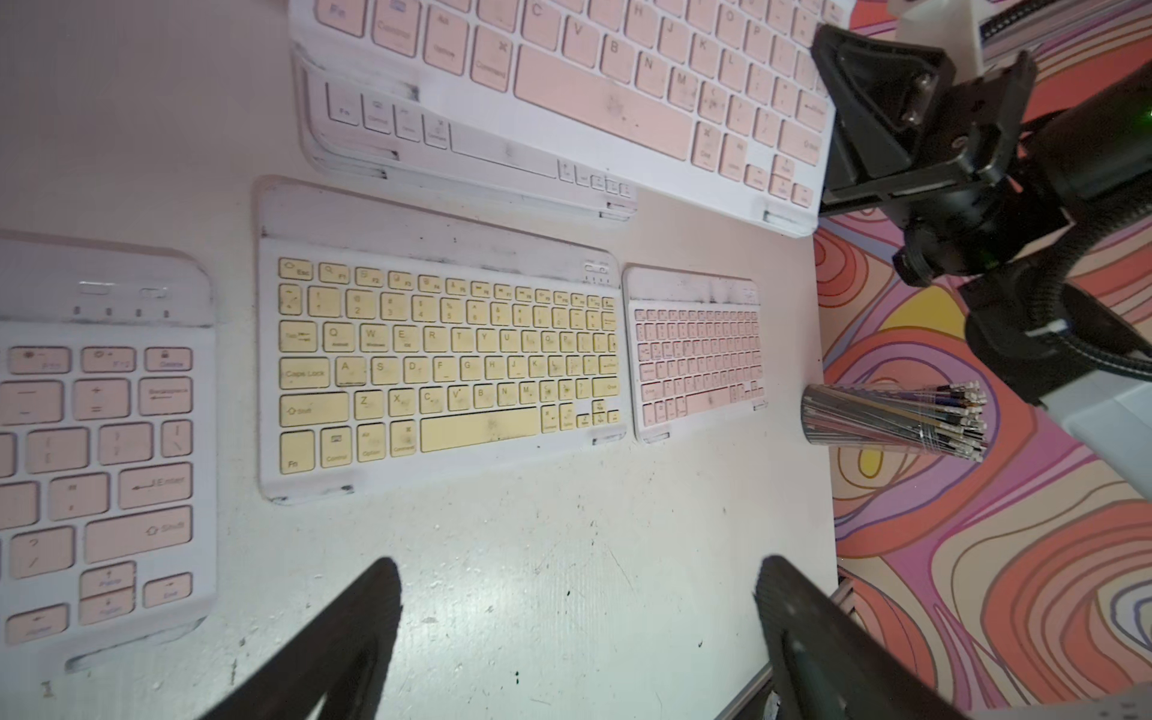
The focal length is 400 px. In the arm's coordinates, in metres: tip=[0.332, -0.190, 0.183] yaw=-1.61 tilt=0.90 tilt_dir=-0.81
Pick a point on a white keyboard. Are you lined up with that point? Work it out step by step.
White keyboard: pixel (105, 326)
Where the gripper would land if lowered vertically: (378, 484)
Error right in the image ≈ -0.105 m
Error up in the image ≈ 0.070 m
Image right, in the arm's axes = (cos(yaw), sin(yaw)) = (cos(-1.61), sin(-1.61)) = (-0.039, -0.999)
Image up, in the arm's axes = (-sin(yaw), cos(yaw)) = (0.999, -0.039)
Move = error right × image right + error up × image up = -0.105 × (-0.039, -0.999) + 0.070 × (0.999, -0.039) = (0.074, 0.102) m
Goal = tip + move = (0.332, -0.190) + (0.074, 0.102) = (0.406, -0.088) m
Length of the move = √(0.074² + 0.102²) = 0.126 m
Lined up (within 0.02 m)? 0.126 ≥ 0.02, so no
